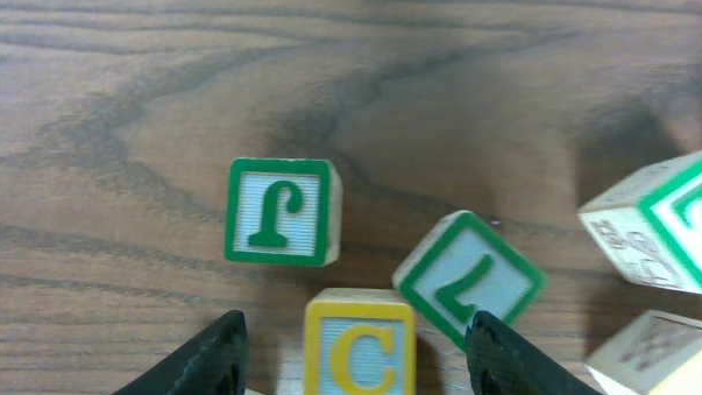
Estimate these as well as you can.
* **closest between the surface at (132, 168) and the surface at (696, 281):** the surface at (696, 281)
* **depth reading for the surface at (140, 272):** 14.0 centimeters
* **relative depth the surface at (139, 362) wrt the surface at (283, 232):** 2.9 centimeters
